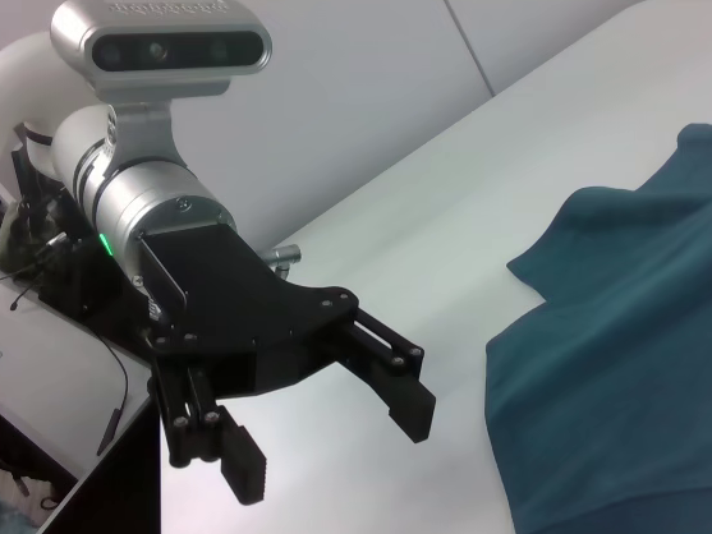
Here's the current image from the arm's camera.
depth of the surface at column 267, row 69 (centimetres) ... 76.7
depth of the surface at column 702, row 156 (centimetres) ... 48.8
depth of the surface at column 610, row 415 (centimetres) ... 36.2
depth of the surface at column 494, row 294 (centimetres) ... 49.8
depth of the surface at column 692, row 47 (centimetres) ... 62.6
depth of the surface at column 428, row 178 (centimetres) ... 71.7
